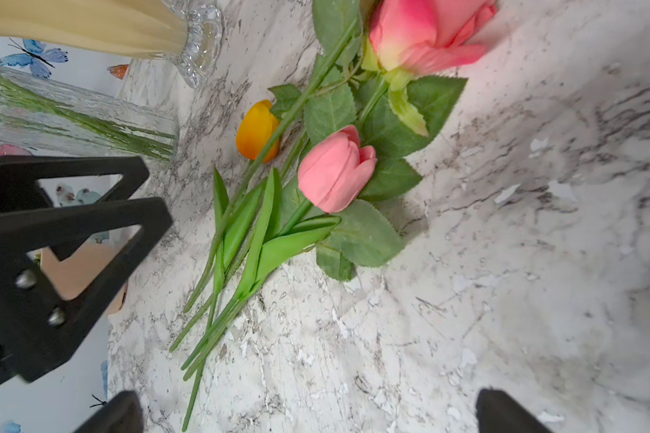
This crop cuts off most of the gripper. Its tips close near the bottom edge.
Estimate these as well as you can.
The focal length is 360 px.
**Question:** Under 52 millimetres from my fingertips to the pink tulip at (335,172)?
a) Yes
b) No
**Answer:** b

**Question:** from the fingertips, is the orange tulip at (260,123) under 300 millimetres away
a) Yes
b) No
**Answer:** a

